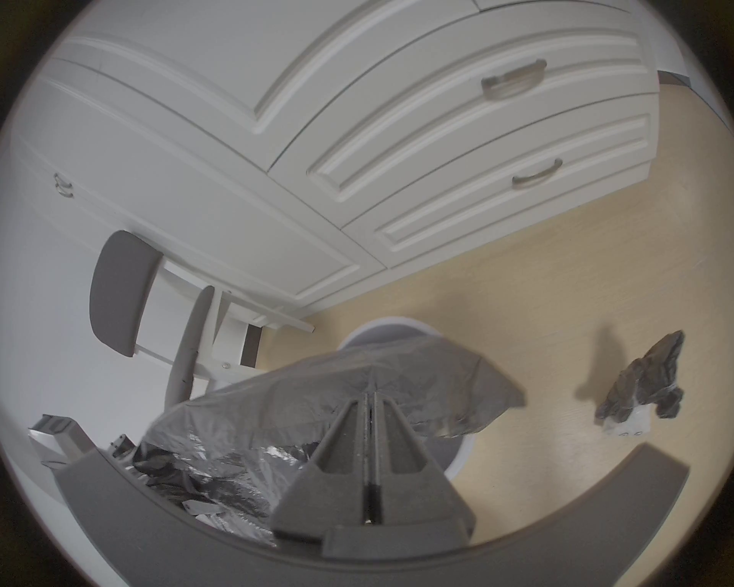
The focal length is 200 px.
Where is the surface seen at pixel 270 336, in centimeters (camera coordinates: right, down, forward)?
(-54.2, 23.9, 102.9)

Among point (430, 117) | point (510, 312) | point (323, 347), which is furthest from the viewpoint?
point (323, 347)

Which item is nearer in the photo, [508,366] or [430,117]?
[430,117]

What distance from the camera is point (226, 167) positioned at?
259 mm

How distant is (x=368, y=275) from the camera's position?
0.556m

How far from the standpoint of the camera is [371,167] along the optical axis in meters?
0.285

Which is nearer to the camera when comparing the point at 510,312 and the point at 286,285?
the point at 510,312

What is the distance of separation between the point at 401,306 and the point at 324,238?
0.278 m

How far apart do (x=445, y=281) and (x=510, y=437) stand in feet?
1.241

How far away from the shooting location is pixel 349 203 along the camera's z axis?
0.349 metres

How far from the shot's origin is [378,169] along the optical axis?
288mm

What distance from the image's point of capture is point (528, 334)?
0.318 m

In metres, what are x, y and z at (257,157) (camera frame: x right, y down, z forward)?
(-0.177, -0.220, 0.255)

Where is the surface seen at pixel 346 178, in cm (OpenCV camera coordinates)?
(-3.4, -19.3, 30.2)

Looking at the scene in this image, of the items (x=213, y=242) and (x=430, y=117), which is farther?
(x=213, y=242)

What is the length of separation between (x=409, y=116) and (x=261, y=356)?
1.208 meters

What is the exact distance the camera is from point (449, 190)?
31.8 centimetres

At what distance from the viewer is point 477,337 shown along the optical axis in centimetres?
38.9

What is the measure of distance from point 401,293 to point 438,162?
362 mm

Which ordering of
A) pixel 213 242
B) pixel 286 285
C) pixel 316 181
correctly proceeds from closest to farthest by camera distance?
pixel 316 181
pixel 213 242
pixel 286 285

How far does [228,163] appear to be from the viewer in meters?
0.255

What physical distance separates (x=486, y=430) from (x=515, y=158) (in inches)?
19.40

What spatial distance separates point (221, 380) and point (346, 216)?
1.228 feet
